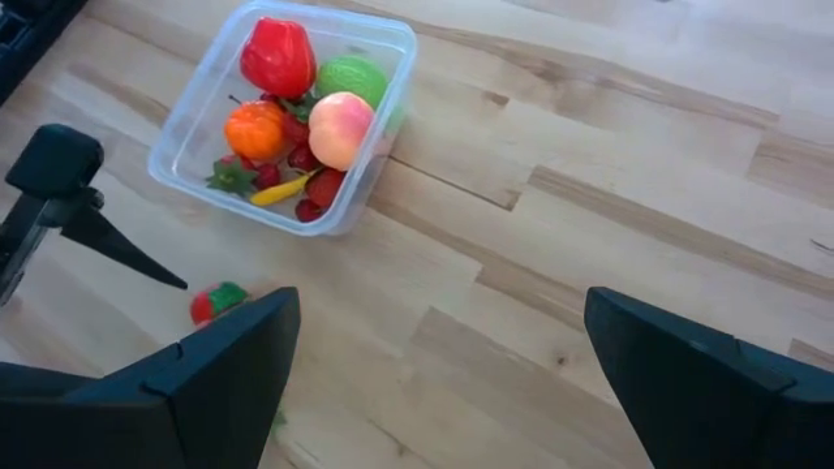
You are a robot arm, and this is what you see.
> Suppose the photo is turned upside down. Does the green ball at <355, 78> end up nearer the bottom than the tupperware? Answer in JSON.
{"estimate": "yes"}
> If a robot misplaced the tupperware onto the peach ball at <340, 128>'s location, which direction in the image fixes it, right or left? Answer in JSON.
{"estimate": "left"}
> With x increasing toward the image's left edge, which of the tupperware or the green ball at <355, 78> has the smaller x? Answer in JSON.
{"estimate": "the green ball"}
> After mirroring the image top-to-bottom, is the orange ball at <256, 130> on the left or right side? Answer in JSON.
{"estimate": "left"}
